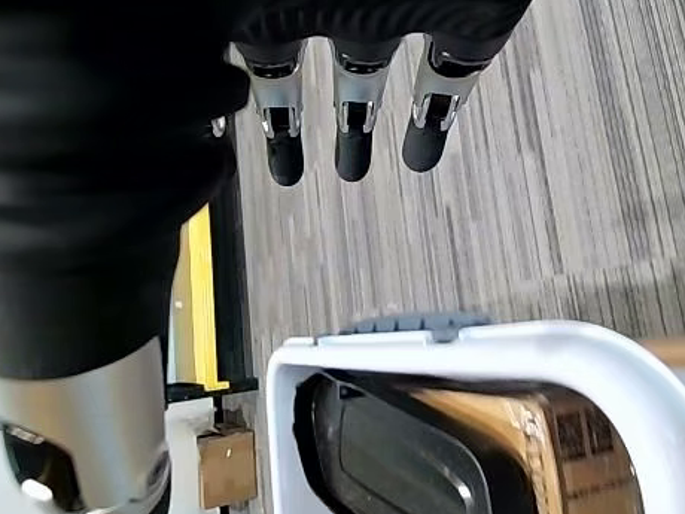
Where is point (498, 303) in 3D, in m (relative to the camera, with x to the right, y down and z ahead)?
(0.235, 0.070, 0.721)

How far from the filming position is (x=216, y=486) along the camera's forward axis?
51.81 inches

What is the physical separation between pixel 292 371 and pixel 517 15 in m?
0.442

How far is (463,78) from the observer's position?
13.1cm

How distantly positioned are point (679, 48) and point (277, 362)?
55.5cm

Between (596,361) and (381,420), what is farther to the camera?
(381,420)

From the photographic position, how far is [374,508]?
0.393 meters

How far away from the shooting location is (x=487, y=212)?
0.737 m

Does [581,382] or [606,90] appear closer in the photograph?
[581,382]

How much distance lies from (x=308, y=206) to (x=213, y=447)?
0.731 metres

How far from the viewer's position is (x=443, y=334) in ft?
0.926

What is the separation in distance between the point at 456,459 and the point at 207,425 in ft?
4.225

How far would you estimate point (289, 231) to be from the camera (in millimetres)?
1262

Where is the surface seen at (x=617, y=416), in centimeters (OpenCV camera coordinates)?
(10.4, 6.0, 18.4)

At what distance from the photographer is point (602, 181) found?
592mm

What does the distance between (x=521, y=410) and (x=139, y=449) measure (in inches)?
10.56

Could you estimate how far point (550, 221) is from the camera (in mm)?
648

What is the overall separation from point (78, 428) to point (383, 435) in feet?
1.160

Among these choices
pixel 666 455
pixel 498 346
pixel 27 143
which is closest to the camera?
pixel 27 143

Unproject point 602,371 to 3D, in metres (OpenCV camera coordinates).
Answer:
(0.101, 0.045, 0.189)

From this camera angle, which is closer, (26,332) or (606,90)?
(26,332)

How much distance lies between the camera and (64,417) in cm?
6.2

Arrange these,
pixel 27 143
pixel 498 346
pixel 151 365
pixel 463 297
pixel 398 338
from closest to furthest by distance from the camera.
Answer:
pixel 27 143
pixel 151 365
pixel 498 346
pixel 398 338
pixel 463 297
